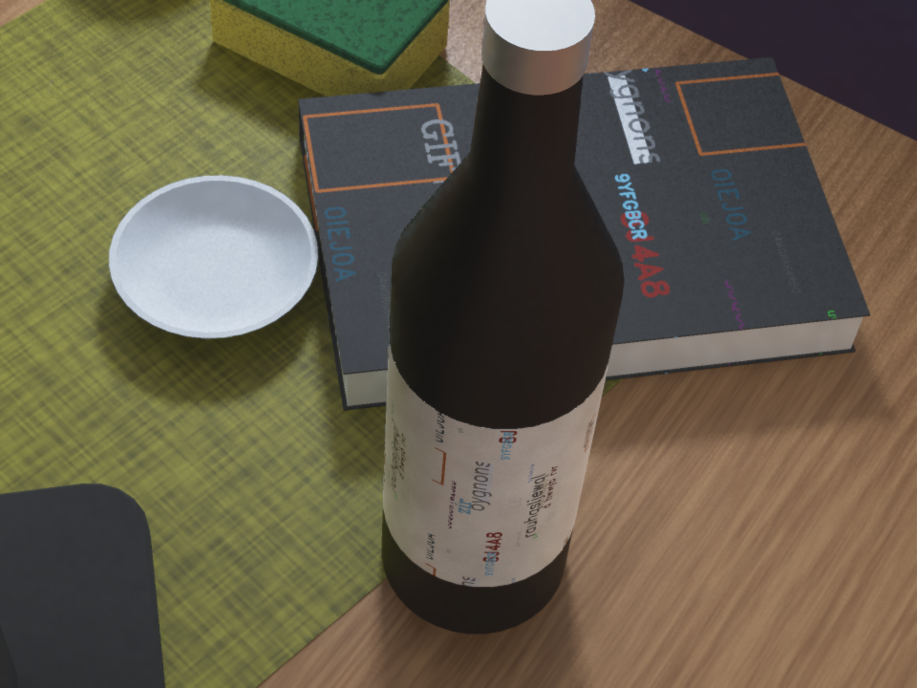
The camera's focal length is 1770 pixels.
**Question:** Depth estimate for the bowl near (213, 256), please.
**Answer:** About 80.4 cm.

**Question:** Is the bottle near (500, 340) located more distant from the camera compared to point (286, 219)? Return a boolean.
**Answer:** False

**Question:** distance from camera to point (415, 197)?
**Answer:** About 79.9 cm.

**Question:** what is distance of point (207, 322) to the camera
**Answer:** About 78.2 cm.

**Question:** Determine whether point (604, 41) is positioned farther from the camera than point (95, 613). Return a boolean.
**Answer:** True

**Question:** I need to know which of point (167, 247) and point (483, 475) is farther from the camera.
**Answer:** Point (167, 247).

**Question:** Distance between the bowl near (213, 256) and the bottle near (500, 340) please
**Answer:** About 28.6 cm.

